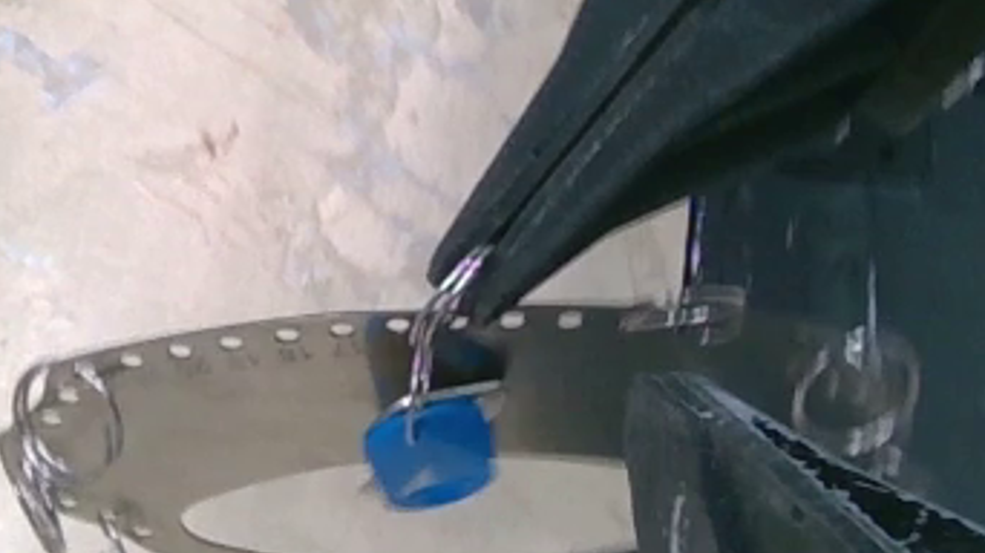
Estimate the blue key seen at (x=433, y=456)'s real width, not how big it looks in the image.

21 millimetres

